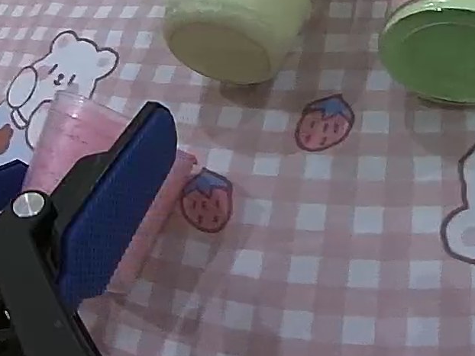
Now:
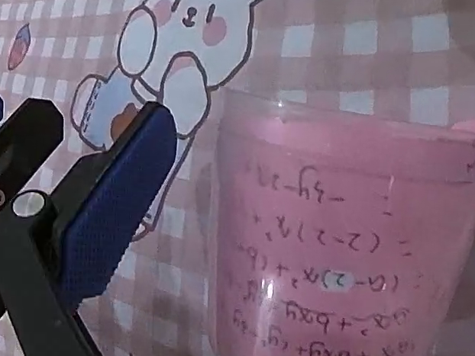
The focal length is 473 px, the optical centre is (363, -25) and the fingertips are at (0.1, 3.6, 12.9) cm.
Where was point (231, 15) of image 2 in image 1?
[83, 83]
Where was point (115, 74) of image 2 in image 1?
[2, 104]
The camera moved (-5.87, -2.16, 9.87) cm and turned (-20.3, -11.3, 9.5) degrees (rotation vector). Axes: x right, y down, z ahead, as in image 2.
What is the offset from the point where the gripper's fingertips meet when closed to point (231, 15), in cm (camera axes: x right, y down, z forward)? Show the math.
Same point in image 1: (83, 83)
Lens distortion: too large to triangulate
Estimated depth ≈ 18.3 cm
Right of the camera ≈ -5.3 cm
Down from the camera ≈ 1.6 cm
From the fingertips = (right, down, depth) − fingertips = (-5.3, 1.6, 18.3) − (0.1, 3.6, 12.9) = (-5.4, -2.0, 5.4) cm
Between the fingers? no
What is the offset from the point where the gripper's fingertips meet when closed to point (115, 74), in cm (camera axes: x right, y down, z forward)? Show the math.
Same point in image 1: (2, 104)
Lens distortion: too large to triangulate
Estimated depth ≈ 19.4 cm
Right of the camera ≈ -11.5 cm
Down from the camera ≈ 4.6 cm
From the fingertips = (right, down, depth) − fingertips = (-11.5, 4.6, 19.4) − (0.1, 3.6, 12.9) = (-11.6, 1.0, 6.5) cm
Between the fingers? no
